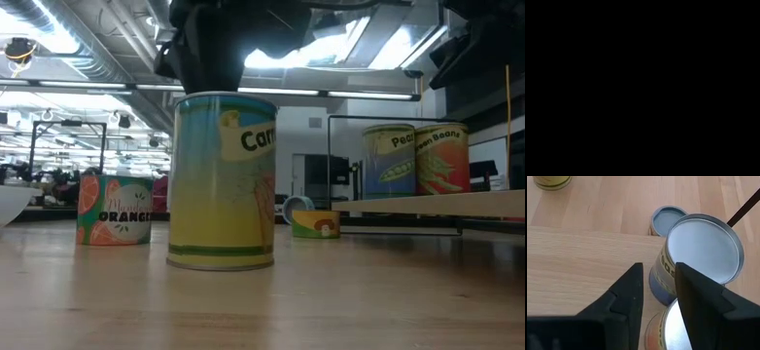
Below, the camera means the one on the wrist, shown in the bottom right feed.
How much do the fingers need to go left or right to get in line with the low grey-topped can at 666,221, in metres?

It's 0.028 m to the right.

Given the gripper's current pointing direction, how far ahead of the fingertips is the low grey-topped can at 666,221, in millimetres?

215 mm more.

